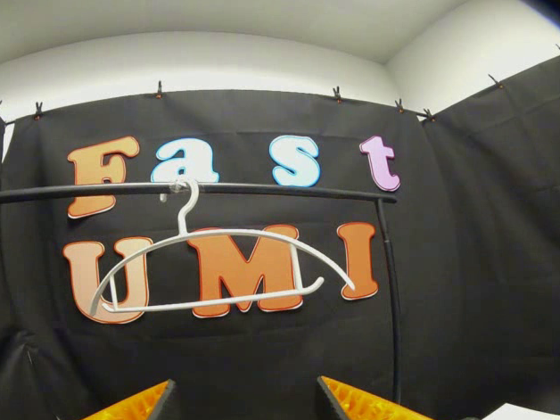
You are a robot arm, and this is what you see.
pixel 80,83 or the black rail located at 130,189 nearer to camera The black rail located at 130,189
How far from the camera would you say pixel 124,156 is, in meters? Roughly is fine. Approximately 0.96 metres
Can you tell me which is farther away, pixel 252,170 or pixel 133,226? Pixel 252,170
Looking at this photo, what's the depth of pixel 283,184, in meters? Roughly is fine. Approximately 1.04 metres
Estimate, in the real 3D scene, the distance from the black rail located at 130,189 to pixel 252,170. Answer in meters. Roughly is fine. Approximately 0.69 metres
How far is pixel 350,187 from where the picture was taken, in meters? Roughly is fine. Approximately 1.10 metres
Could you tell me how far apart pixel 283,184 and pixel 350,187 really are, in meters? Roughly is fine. Approximately 0.27 metres
